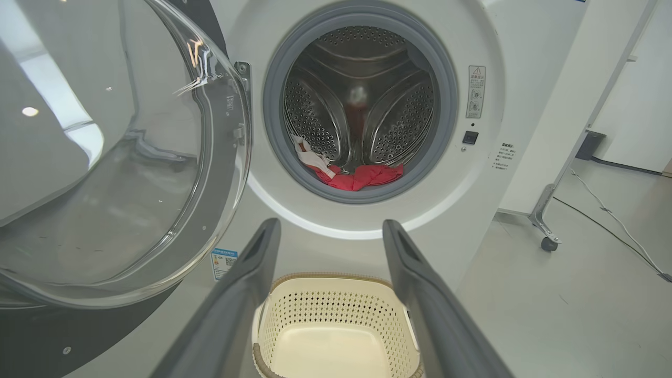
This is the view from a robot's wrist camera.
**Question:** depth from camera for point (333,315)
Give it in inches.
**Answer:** 21.1 inches.

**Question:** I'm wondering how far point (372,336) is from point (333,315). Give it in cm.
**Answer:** 8.9 centimeters.

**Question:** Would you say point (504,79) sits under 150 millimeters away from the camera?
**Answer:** No.

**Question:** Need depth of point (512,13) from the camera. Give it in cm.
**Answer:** 30.4 centimeters.

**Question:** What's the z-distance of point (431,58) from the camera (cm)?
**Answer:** 36.3 centimeters.

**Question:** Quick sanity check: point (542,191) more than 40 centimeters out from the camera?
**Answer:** Yes.

